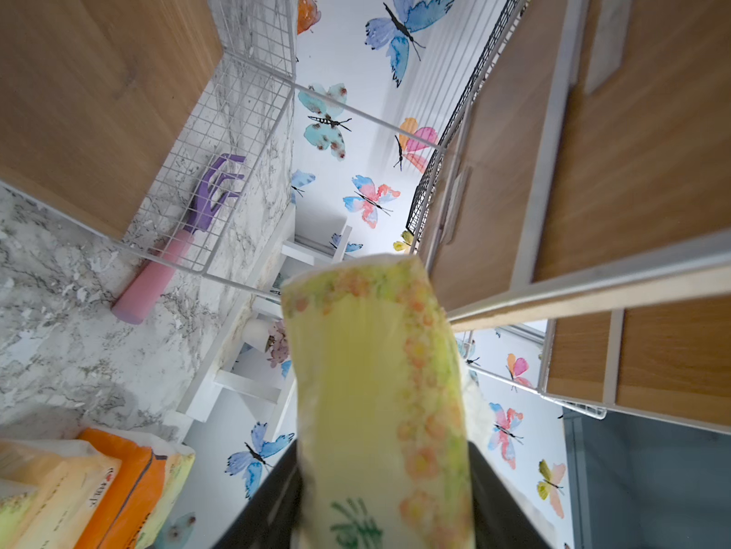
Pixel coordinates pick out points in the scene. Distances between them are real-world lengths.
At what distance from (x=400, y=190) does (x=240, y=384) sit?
511 millimetres

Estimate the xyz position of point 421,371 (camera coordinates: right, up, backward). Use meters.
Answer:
(0.014, -0.022, -0.072)

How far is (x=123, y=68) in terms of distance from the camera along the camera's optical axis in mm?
208

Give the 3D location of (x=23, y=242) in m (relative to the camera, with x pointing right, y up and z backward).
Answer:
(-0.208, 0.018, -0.200)

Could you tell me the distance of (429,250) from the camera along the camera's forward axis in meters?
0.221

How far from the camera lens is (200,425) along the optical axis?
0.680 metres

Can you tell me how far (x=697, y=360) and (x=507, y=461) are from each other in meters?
0.753

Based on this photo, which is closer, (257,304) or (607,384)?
(607,384)

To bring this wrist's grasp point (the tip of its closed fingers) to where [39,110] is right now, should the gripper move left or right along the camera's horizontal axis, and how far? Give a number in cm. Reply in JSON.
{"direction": "left", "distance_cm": 17.4}

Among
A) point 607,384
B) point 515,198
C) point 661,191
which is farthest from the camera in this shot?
point 607,384

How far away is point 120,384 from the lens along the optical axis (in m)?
0.351

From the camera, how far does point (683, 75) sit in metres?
0.059

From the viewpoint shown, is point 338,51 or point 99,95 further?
point 338,51

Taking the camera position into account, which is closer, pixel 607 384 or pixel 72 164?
pixel 72 164

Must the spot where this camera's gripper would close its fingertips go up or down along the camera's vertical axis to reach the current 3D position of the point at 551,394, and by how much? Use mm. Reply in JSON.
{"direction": "down", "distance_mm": 53}

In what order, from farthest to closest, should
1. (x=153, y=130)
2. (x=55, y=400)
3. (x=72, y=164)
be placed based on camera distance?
(x=55, y=400) > (x=153, y=130) > (x=72, y=164)

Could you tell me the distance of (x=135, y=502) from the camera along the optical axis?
30.0 centimetres

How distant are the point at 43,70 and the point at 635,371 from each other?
0.395 meters

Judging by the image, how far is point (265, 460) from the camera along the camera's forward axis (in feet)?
2.209

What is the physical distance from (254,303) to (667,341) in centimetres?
68.2

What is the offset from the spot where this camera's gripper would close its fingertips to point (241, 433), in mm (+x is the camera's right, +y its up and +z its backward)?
(-274, -275, -593)

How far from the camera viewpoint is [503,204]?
123mm

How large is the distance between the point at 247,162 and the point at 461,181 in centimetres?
36.7

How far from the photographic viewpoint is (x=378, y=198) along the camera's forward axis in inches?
28.95

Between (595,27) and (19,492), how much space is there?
369 mm

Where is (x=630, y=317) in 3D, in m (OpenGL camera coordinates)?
(0.208, -0.031, -0.229)

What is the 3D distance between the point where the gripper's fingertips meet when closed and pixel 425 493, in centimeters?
3.0
